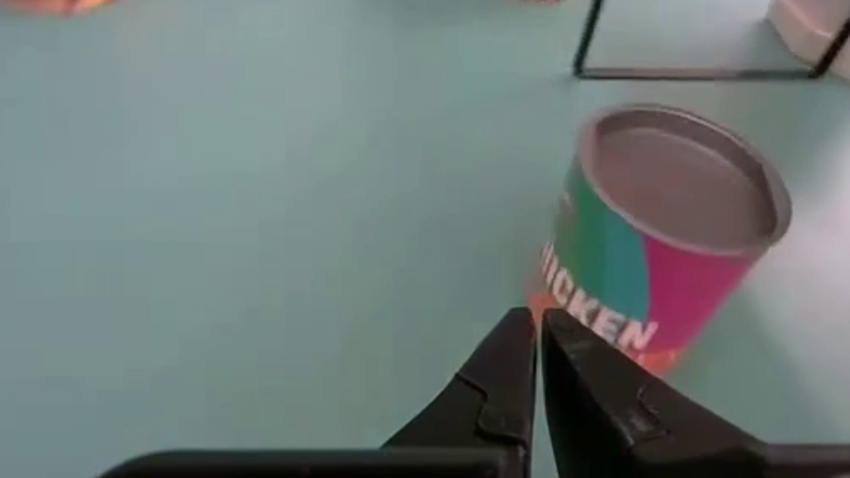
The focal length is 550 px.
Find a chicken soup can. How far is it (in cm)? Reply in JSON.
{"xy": [668, 237], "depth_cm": 14.1}
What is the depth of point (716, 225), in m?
0.157
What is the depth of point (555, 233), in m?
0.173
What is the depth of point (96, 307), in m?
0.188
